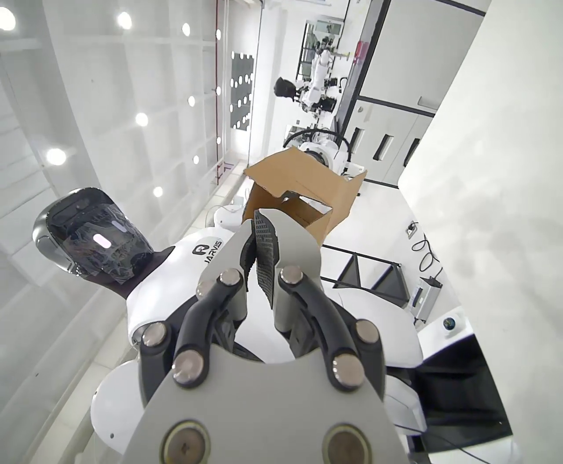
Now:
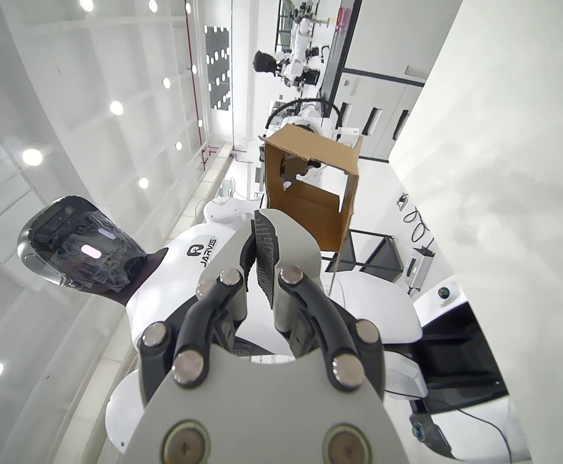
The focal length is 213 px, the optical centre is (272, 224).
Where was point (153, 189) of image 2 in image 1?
[167, 198]
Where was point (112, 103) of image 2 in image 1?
[138, 114]
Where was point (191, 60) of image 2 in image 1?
[216, 82]
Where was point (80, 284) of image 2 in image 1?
[86, 271]
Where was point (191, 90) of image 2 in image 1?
[214, 110]
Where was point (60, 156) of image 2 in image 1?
[82, 159]
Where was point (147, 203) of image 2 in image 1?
[159, 211]
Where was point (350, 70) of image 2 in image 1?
[364, 98]
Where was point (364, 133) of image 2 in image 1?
[375, 159]
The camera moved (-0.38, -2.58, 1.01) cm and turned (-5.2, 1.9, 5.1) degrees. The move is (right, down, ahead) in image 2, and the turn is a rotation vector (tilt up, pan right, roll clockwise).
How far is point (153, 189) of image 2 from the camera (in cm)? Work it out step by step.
In image 1: (167, 198)
Lens distortion: small
Corrected for the turn = (167, 198) rotated by (5.2, -1.9, -5.1) degrees = (154, 188)
Parallax in x = 154 - 153 = 1 px, too small to triangulate
Estimated depth ≈ 508.5 cm
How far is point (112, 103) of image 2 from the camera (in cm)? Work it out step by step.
In image 1: (138, 114)
Lens distortion: too large to triangulate
Estimated depth ≈ 386.8 cm
